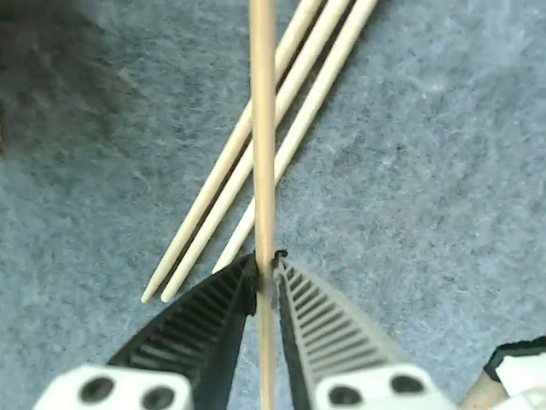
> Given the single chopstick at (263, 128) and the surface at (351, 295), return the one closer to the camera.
The single chopstick at (263, 128)
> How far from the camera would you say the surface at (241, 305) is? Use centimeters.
11.6 centimeters
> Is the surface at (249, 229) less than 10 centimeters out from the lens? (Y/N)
N
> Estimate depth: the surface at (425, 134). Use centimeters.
14.6 centimeters
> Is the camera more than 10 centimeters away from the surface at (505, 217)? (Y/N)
Y
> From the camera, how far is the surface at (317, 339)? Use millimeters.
91 millimeters
